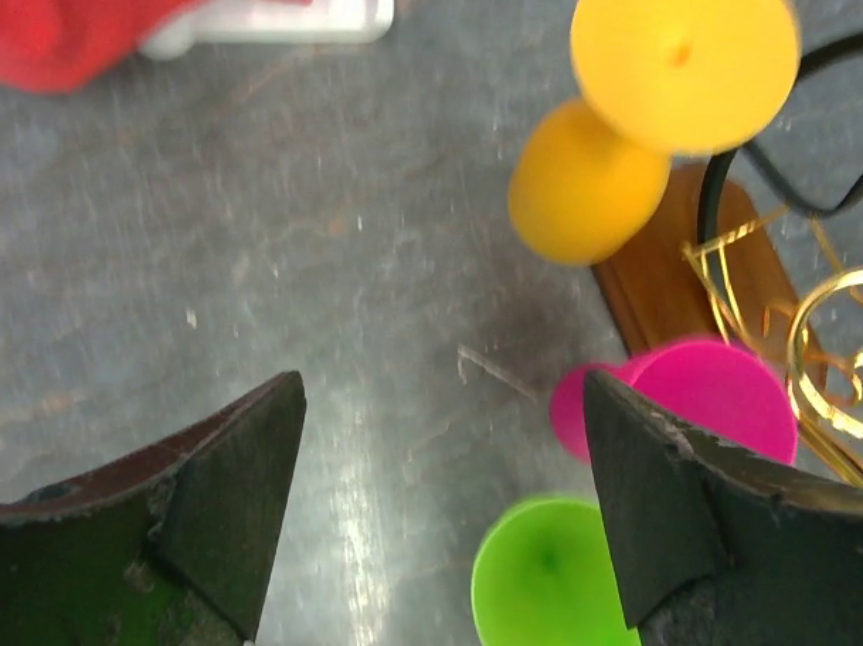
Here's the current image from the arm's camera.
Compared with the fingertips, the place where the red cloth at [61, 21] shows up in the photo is higher.
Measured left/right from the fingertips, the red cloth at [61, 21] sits 9 inches left.
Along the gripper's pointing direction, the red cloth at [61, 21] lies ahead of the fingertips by 10 inches.
